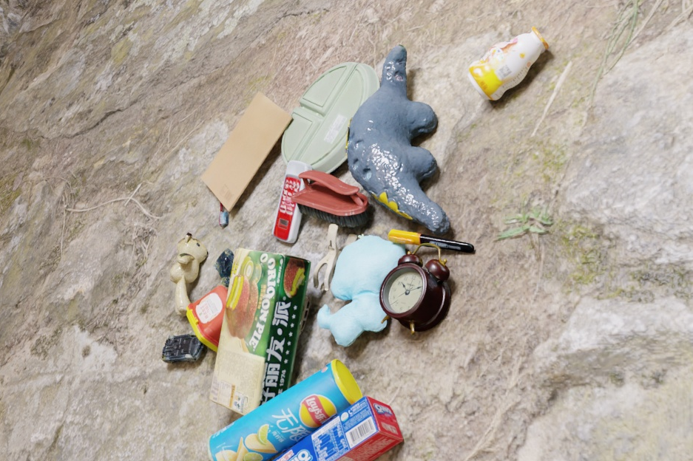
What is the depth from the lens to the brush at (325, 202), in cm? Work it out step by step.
Edges: (293, 194), (369, 221)
Real size across the view: about 12.5 cm
Size in pixels = sqrt((369 - 293)^2 + (221 - 194)^2) = 81 px
Focal length: about 680 px
Distance from the camera = focal length * real size / size in pixels = 680 * 12.5 / 81 = 104.9 cm
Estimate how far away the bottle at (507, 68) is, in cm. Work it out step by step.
Edges: (474, 87), (541, 34)
Real size across the view: about 11.8 cm
Size in pixels = sqrt((541 - 474)^2 + (87 - 34)^2) = 85 px
Distance from the camera = focal length * real size / size in pixels = 680 * 11.8 / 85 = 94.4 cm
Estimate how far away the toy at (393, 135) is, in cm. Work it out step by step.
Edges: (396, 45), (418, 223)
Real size across the view: about 26.6 cm
Size in pixels = sqrt((418 - 396)^2 + (223 - 45)^2) = 179 px
Distance from the camera = focal length * real size / size in pixels = 680 * 26.6 / 179 = 101.1 cm
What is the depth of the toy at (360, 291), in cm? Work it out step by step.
Edges: (382, 238), (342, 346)
Real size across the view: about 16.2 cm
Size in pixels = sqrt((382 - 342)^2 + (346 - 238)^2) = 115 px
Distance from the camera = focal length * real size / size in pixels = 680 * 16.2 / 115 = 95.8 cm
